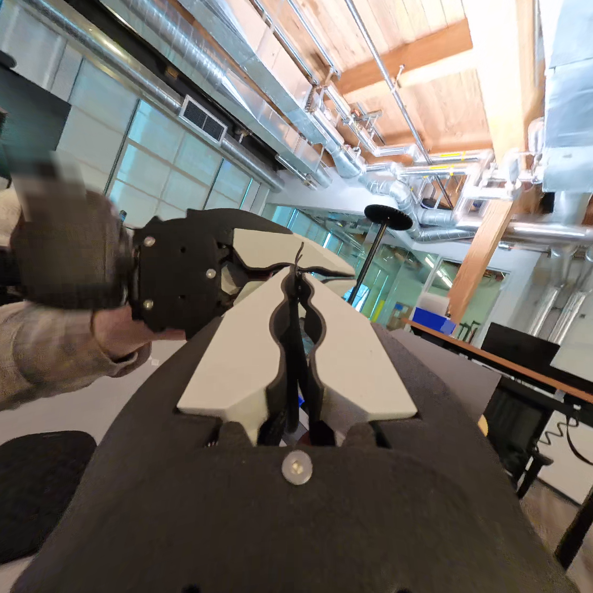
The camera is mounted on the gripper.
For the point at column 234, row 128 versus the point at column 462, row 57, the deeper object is the point at column 234, row 128.
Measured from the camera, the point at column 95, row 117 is 3.79 meters away.
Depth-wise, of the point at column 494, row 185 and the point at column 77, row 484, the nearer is the point at column 77, row 484.
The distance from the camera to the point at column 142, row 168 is 4.34 meters.
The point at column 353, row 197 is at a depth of 3.85 meters.
